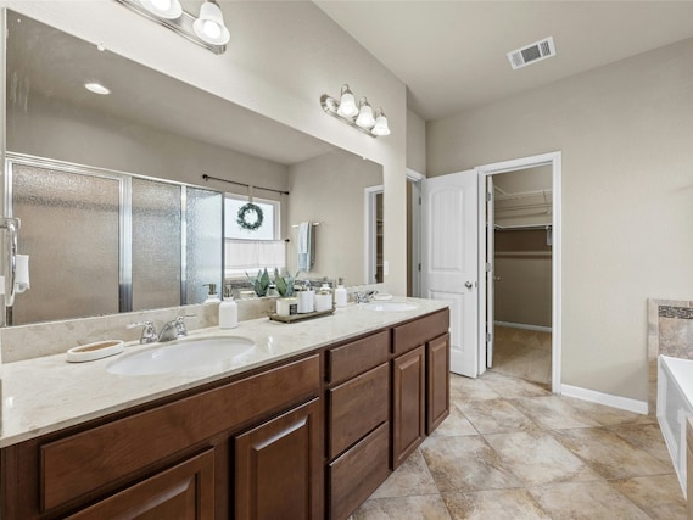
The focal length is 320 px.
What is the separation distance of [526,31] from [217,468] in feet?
9.67

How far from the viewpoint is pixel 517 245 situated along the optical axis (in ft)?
16.6

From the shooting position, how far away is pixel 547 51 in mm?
2319

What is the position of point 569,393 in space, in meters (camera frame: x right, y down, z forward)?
(1.90, 1.14, 2.62)

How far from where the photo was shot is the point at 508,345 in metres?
4.14

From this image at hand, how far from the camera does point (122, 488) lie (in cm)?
74

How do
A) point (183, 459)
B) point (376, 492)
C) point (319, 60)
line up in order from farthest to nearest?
point (319, 60), point (376, 492), point (183, 459)

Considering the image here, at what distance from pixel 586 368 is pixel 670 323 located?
2.18 feet

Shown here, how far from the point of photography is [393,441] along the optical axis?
1661mm

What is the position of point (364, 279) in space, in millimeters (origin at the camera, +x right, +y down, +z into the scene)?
(143, 148, 2389)

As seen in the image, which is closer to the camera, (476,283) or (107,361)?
(107,361)

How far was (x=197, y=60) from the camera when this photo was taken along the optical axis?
1388 mm

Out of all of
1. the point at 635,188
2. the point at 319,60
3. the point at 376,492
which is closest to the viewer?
the point at 376,492

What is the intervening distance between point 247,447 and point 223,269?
83 centimetres

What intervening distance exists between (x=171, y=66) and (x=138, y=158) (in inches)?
16.1

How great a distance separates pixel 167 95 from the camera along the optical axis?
1.34 m

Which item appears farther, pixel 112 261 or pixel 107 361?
pixel 112 261

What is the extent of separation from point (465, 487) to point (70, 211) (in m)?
2.13

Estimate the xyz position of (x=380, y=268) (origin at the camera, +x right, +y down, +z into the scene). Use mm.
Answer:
(278, 69, 2527)

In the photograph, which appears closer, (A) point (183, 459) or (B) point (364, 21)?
(A) point (183, 459)

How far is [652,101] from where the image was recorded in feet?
7.50

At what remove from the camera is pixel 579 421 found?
222 centimetres

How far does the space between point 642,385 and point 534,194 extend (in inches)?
114
